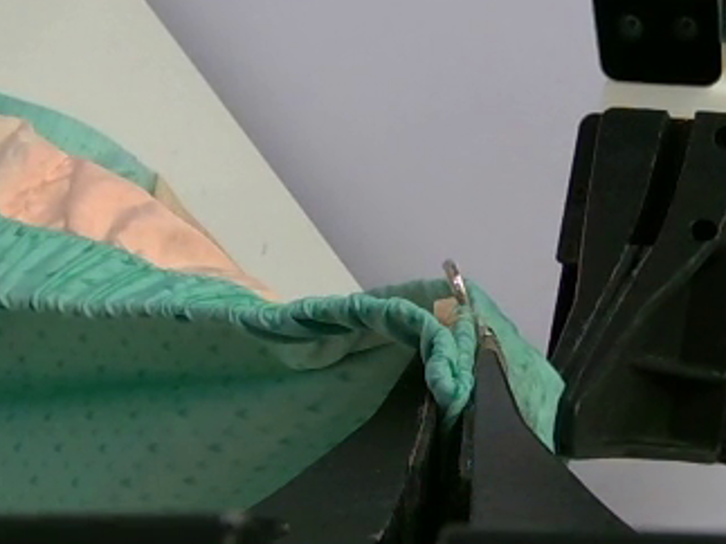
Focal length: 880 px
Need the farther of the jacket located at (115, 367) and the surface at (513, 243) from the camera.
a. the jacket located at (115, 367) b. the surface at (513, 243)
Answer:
b
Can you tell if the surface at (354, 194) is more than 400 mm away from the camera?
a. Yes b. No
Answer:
a
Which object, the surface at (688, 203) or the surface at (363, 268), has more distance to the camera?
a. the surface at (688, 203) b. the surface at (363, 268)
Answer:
b
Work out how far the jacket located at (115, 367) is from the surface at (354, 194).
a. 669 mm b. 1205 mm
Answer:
a
